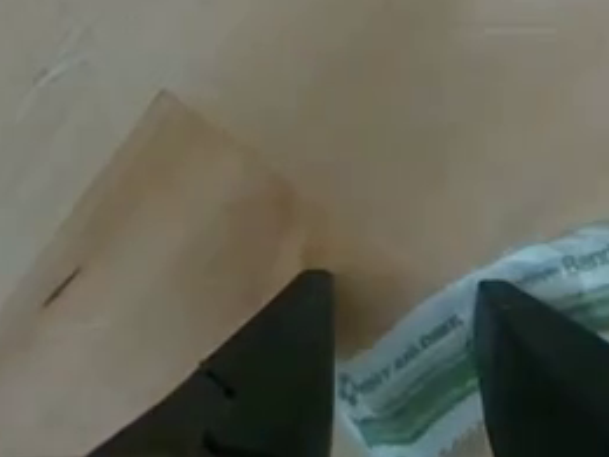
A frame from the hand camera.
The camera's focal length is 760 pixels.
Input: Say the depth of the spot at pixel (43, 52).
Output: 105 mm
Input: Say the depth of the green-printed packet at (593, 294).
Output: 110 mm
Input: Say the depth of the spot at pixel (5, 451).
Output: 127 mm
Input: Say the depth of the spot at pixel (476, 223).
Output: 109 mm
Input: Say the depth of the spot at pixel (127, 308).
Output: 117 mm
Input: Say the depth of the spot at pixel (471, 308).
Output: 113 mm
